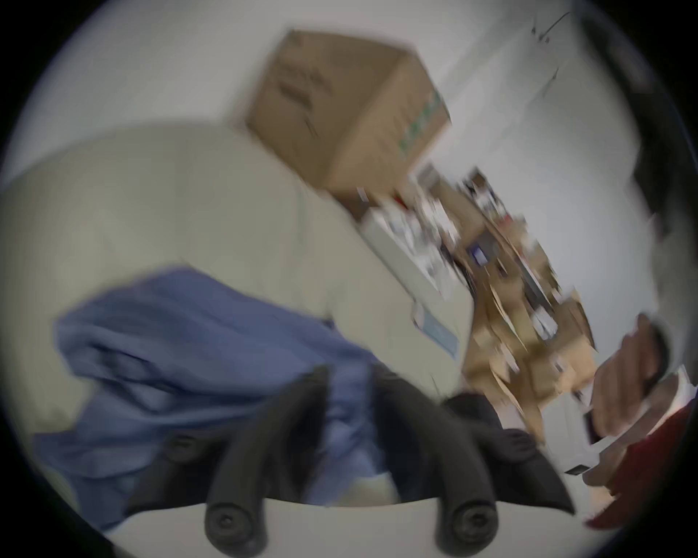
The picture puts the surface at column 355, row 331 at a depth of 13 inches.
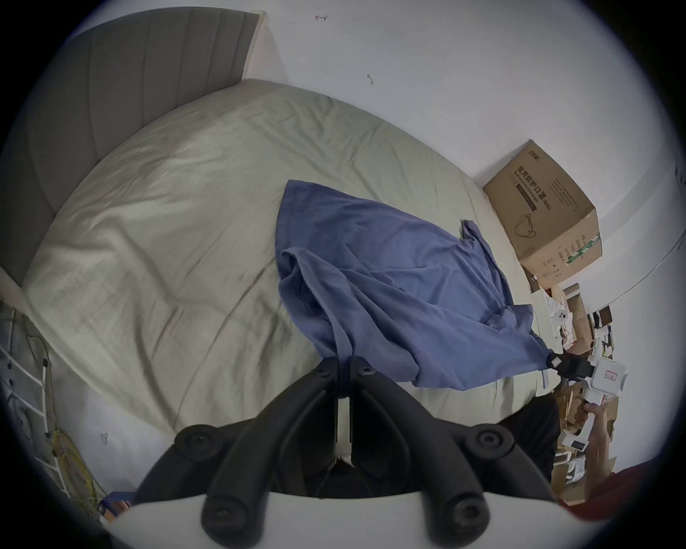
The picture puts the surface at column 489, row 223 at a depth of 28 inches.
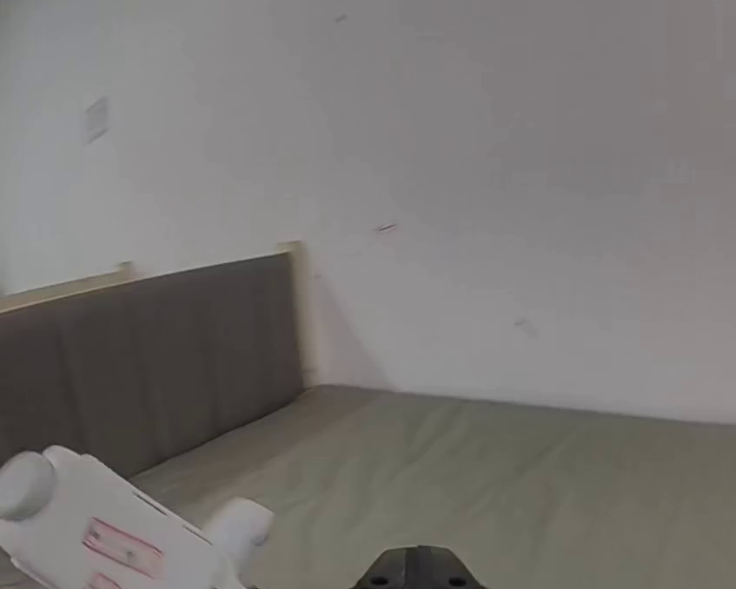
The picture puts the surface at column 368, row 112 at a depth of 44 inches.
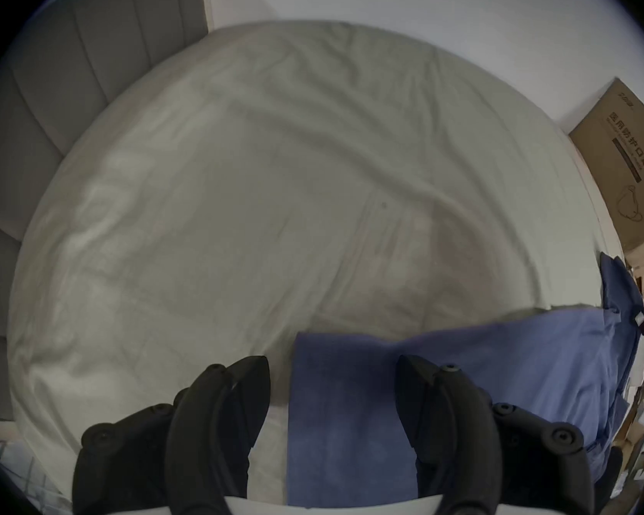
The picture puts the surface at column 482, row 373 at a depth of 5 inches.
